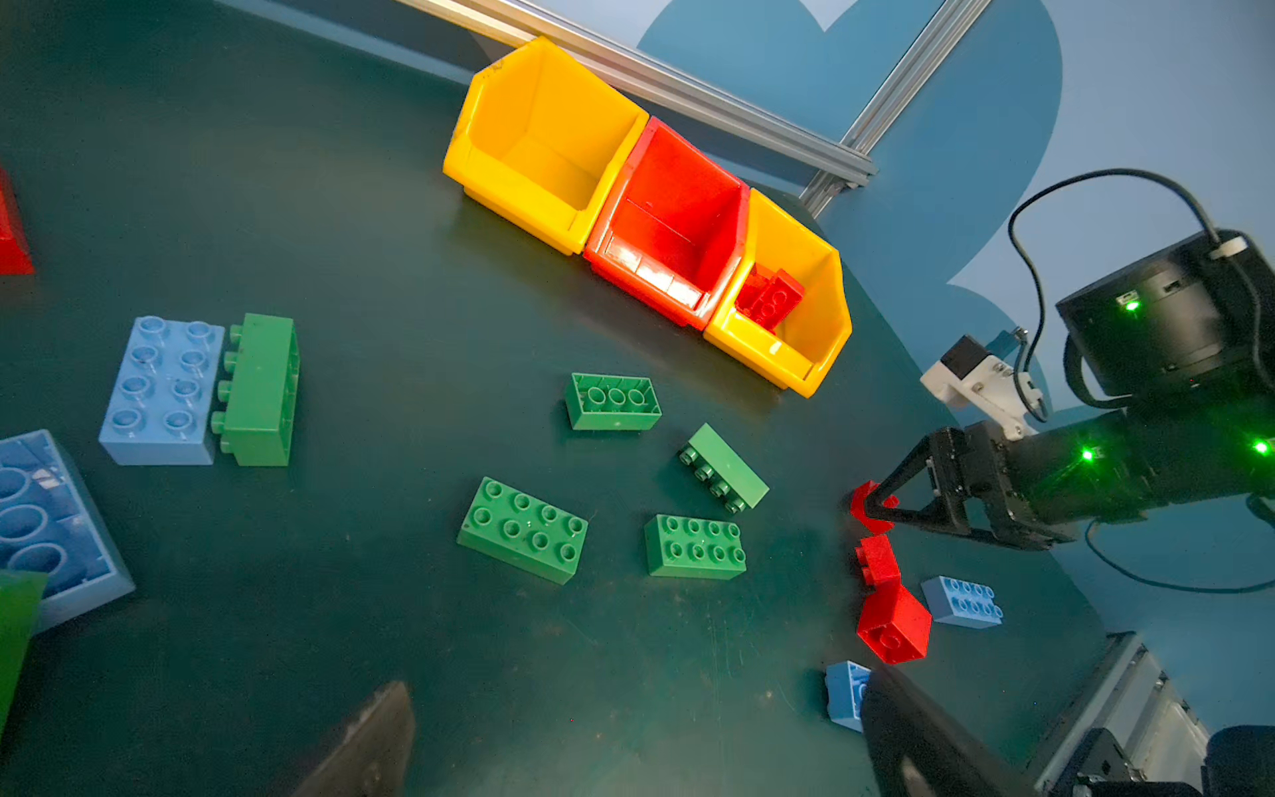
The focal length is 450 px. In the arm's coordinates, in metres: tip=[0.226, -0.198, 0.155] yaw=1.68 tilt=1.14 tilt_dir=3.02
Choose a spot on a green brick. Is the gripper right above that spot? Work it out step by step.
Green brick: at (524, 532)
Where the gripper would land: (476, 746)
Offset right in the image ≈ 0.005 m
Offset up in the image ≈ 0.088 m
Image right, in the arm's axes = (cos(yaw), sin(yaw)) = (cos(1.68), sin(1.68)) = (-0.109, 0.994)
Image up, in the arm's axes = (-sin(yaw), cos(yaw)) = (-0.994, -0.109)
Move = offset right × image right + offset up × image up = 0.005 × (-0.109, 0.994) + 0.088 × (-0.994, -0.109) = (-0.088, -0.005) m
Target = tip + move = (0.226, -0.198) + (-0.088, -0.005) = (0.138, -0.203) m
Length of the move = √((-0.088)² + (-0.005)²) = 0.088 m
Lined up (within 0.02 m)? 0.088 ≥ 0.02, so no
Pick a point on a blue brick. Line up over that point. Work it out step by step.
Blue brick: at (166, 383)
Where the gripper would land: (476, 746)
Offset right in the image ≈ -0.162 m
Offset up in the image ≈ 0.122 m
Image right, in the arm's axes = (cos(yaw), sin(yaw)) = (cos(1.68), sin(1.68)) = (-0.109, 0.994)
Image up, in the arm's axes = (-sin(yaw), cos(yaw)) = (-0.994, -0.109)
Move = offset right × image right + offset up × image up = -0.162 × (-0.109, 0.994) + 0.122 × (-0.994, -0.109) = (-0.104, -0.174) m
Target = tip + move = (0.226, -0.198) + (-0.104, -0.174) = (0.122, -0.372) m
Length of the move = √((-0.104)² + (-0.174)²) = 0.203 m
Lined up before the move (within 0.02 m)? 0.203 ≥ 0.02, so no
